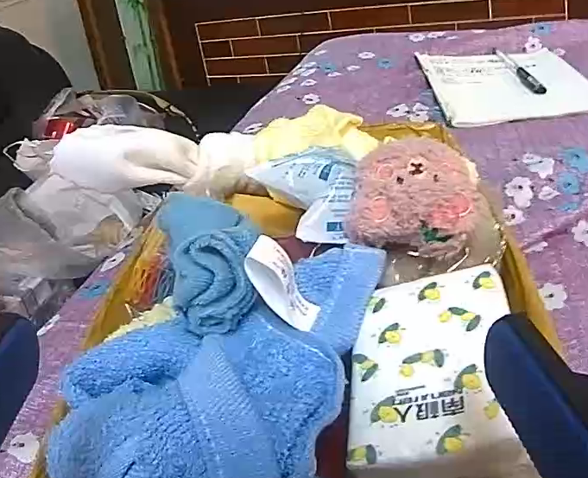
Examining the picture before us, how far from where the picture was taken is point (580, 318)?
9.65 inches

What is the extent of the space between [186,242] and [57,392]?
12.8 centimetres

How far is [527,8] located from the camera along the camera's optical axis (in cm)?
108.1

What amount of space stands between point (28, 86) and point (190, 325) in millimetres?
1247

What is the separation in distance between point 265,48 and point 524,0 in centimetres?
67.2

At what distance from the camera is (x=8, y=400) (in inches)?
3.53

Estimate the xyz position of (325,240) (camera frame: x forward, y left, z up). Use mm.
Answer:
(219, -13, -1)

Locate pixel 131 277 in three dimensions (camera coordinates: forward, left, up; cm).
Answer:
(26.2, 8.2, -2.1)

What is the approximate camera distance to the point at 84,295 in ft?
1.046

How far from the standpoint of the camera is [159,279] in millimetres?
249

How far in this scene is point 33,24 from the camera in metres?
1.451

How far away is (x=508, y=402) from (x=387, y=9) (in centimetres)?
121.7

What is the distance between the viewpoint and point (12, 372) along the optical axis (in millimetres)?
93

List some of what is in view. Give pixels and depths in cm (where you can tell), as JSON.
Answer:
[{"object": "lemon-print tissue pack", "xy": [425, 372], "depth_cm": 15.9}, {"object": "white cloth", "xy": [126, 157], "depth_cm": 30.4}, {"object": "yellow cloth", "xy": [312, 131]}, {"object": "pen", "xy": [532, 81], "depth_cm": 49.3}, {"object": "crumpled blue towel", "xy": [196, 408], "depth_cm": 13.6}, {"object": "pink plush bear", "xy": [415, 188], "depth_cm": 20.9}]

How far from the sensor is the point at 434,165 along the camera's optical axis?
0.702 feet

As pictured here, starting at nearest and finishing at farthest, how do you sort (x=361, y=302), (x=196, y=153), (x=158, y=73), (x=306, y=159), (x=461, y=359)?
(x=461, y=359), (x=361, y=302), (x=306, y=159), (x=196, y=153), (x=158, y=73)

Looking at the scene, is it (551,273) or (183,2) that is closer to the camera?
(551,273)

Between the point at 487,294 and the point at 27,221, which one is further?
the point at 27,221
